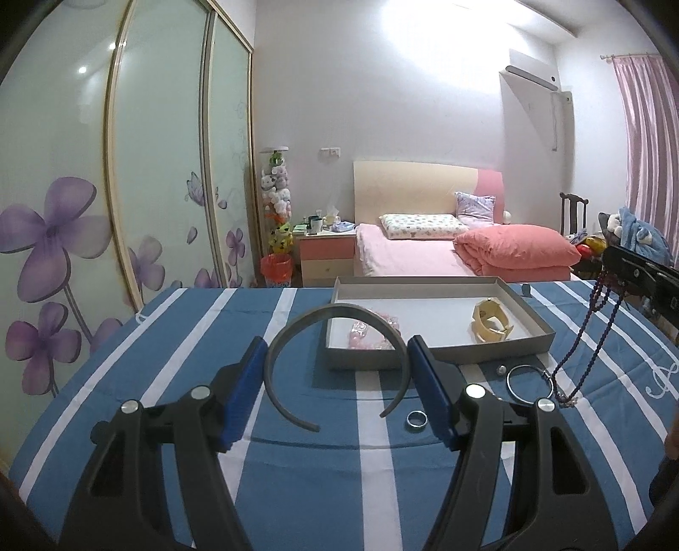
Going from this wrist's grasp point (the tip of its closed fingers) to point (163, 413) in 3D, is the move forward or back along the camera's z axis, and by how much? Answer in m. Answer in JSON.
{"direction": "back", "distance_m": 0.070}

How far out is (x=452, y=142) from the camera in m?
2.00

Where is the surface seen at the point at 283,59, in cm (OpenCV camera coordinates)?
(-50.1, -197.2, 171.3)

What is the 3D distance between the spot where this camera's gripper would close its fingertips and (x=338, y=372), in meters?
0.18

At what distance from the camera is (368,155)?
81.90 inches

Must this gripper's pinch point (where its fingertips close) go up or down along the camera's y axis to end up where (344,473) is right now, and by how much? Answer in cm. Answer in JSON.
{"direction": "down", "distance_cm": 13.2}

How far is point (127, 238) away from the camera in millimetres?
727

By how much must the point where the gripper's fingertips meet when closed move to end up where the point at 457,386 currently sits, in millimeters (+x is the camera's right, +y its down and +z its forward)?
(40, 2, -55)

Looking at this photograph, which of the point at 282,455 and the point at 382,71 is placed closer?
the point at 282,455

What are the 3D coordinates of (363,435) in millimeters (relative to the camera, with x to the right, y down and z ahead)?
(23, 150, 213)

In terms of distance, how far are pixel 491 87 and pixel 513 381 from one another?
283.5cm

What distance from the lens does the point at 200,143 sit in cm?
121.4

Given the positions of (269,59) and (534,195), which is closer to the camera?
(269,59)

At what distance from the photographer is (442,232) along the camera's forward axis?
1821mm

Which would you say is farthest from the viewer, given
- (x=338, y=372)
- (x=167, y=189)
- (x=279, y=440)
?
(x=167, y=189)

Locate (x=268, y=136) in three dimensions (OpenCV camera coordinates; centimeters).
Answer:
(-62.0, -123.0, 200.3)

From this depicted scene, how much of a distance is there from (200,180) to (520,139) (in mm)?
2882

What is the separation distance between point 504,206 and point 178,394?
110.82 inches

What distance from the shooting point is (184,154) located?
1075 mm

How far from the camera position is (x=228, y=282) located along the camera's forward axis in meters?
1.65

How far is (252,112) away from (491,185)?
90.73 inches

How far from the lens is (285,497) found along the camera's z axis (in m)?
0.15

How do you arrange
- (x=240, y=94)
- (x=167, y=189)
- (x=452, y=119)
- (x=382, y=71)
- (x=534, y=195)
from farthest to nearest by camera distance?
(x=534, y=195) → (x=452, y=119) → (x=382, y=71) → (x=240, y=94) → (x=167, y=189)

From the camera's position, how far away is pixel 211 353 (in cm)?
32.4

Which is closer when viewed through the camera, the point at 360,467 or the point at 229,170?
the point at 360,467

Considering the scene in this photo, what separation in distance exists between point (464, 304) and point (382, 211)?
6.137 feet

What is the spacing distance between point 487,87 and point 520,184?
1074 millimetres
